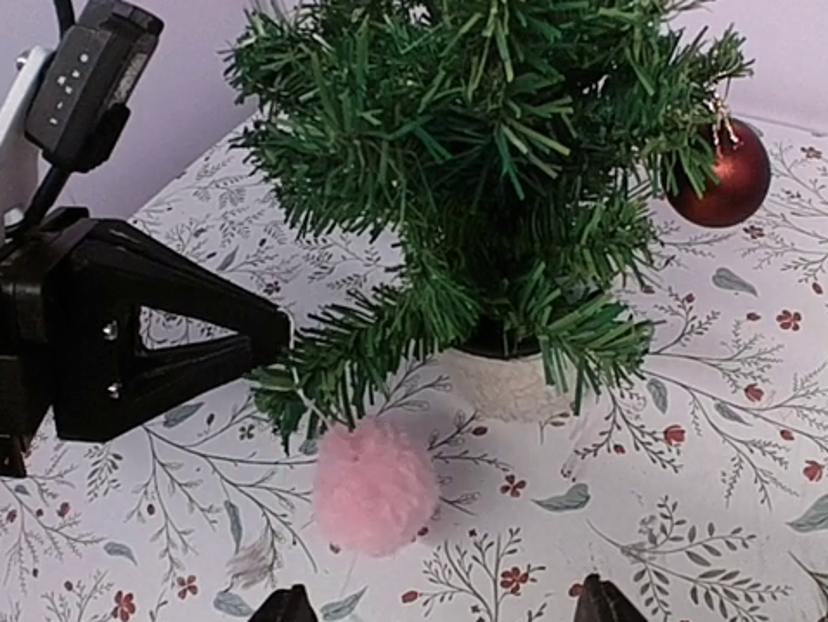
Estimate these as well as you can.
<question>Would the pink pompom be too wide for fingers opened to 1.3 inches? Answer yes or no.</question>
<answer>yes</answer>
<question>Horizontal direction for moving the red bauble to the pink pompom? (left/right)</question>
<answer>left</answer>
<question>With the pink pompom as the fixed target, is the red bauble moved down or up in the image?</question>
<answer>down</answer>
